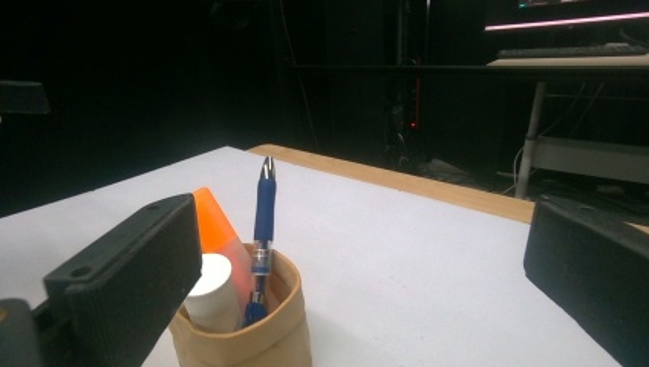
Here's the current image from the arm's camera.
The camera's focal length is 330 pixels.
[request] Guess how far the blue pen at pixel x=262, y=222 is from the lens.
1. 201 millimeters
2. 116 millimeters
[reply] 1
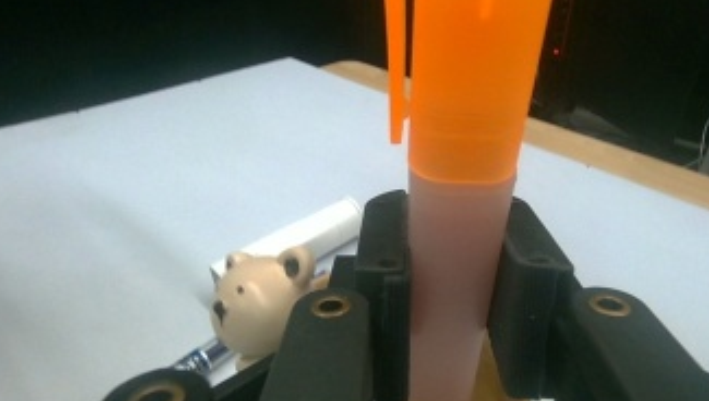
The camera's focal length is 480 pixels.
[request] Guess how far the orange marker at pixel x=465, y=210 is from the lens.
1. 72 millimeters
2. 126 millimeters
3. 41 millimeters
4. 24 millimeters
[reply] 1
